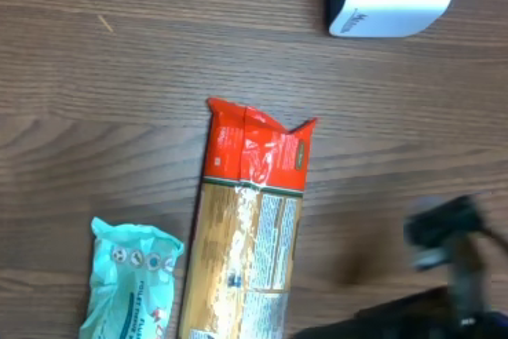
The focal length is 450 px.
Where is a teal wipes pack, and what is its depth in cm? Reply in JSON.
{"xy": [136, 252], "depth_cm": 35.5}
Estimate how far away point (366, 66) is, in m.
0.406
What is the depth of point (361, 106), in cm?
40.5
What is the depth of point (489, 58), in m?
0.424
